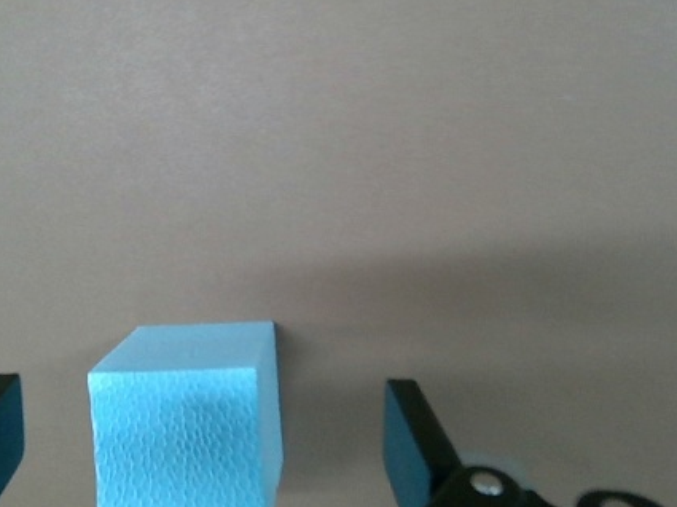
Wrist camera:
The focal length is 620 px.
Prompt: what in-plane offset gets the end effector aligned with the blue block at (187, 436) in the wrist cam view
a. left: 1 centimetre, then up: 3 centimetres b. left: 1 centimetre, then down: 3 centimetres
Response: b

